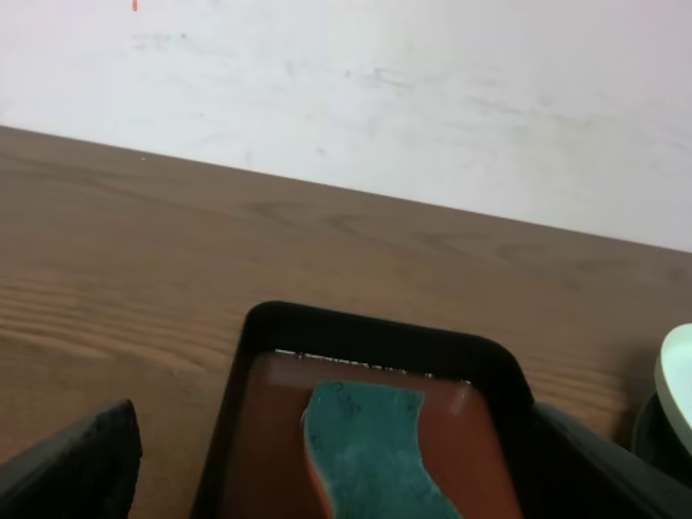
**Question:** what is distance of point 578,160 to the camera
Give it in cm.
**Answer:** 60 cm.

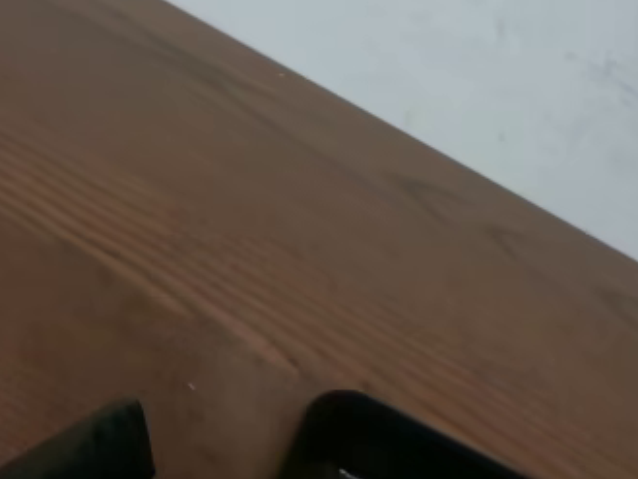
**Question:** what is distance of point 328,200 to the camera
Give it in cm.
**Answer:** 46 cm.

